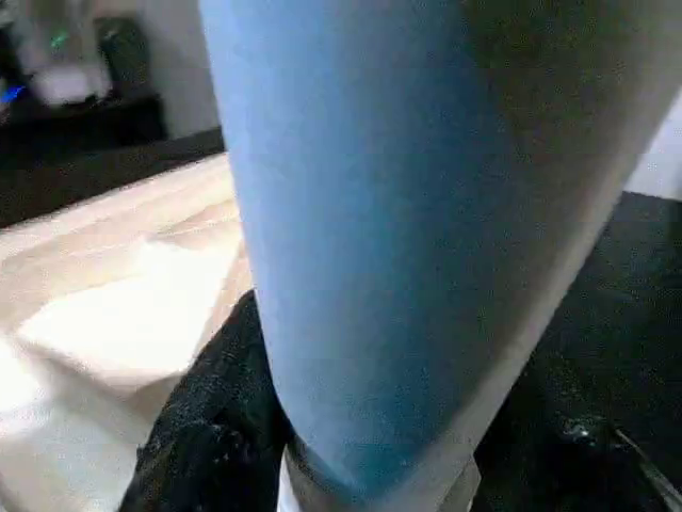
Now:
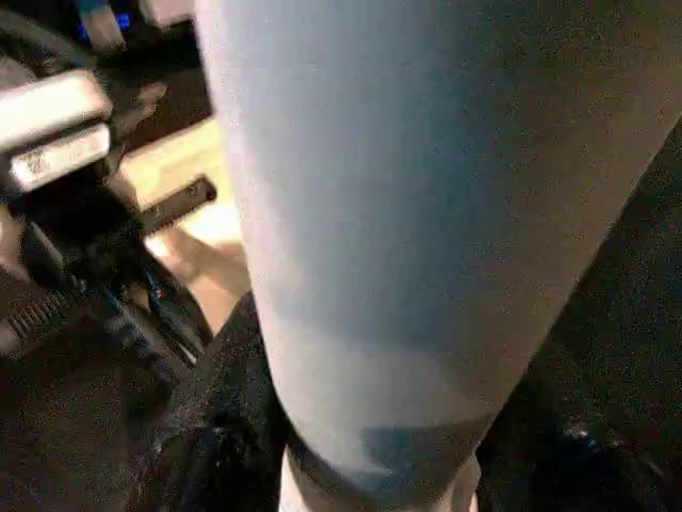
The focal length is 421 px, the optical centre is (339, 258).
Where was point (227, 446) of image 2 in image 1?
on the gripper
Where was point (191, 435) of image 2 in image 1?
on the gripper
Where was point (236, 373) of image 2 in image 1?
on the gripper
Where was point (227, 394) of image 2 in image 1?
on the gripper
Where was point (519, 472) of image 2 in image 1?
on the gripper
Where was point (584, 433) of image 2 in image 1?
on the gripper
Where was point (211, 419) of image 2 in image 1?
on the gripper
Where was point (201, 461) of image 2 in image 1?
on the gripper
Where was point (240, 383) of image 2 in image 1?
on the gripper
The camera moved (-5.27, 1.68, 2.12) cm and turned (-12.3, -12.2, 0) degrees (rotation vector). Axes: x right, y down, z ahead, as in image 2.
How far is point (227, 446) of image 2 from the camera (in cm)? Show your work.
In image 1: it moves with the camera, so can't triangulate
Estimated depth ~ 6.6 cm
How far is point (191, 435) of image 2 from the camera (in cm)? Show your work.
In image 1: it moves with the camera, so can't triangulate
Estimated depth ~ 6.5 cm
